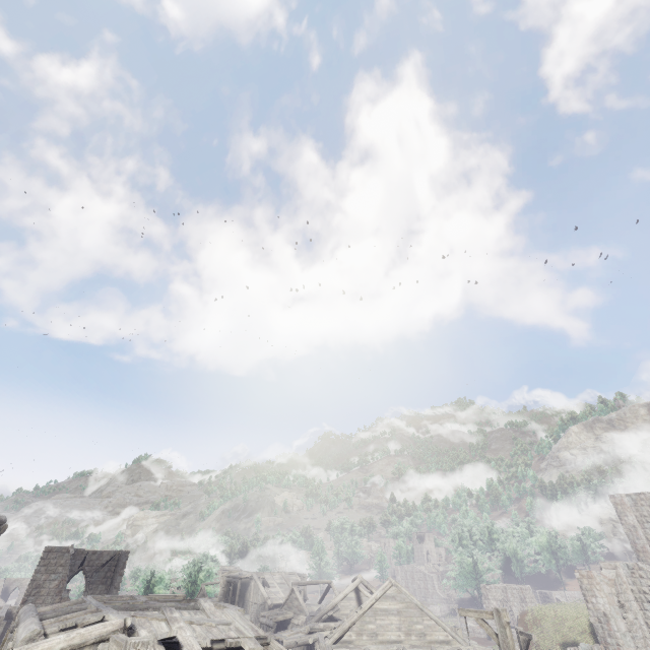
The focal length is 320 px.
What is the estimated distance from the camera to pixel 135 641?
15.5 feet

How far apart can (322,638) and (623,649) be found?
734 inches

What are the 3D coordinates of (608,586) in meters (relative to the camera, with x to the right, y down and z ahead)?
(20.59, 18.97, 23.58)

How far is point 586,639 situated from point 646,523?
1406 cm

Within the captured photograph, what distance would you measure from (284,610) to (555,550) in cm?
5751

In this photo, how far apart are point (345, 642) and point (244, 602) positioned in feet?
124

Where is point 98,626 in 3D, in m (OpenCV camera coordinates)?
(-6.43, 8.53, 9.21)

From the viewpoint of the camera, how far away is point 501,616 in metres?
9.41

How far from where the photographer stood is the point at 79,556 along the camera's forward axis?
93.8 feet

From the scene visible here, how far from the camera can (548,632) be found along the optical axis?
2658 centimetres

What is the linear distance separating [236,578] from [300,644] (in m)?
31.4

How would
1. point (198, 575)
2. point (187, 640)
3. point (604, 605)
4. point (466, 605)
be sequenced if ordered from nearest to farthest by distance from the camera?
point (187, 640), point (604, 605), point (466, 605), point (198, 575)

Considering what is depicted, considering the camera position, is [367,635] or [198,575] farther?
[198,575]

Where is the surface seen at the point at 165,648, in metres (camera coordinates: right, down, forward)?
(-4.70, 9.50, 9.55)

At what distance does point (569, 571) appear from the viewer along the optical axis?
7188 centimetres

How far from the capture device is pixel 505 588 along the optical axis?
42.8 meters

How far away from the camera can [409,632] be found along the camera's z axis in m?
19.8

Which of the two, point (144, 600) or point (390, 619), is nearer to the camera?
point (144, 600)

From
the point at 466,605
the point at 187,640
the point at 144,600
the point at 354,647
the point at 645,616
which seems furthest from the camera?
the point at 466,605

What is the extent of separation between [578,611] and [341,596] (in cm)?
1976

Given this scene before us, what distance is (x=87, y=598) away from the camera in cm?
1509

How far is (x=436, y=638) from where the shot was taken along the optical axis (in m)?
19.8

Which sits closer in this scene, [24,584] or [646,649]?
[646,649]
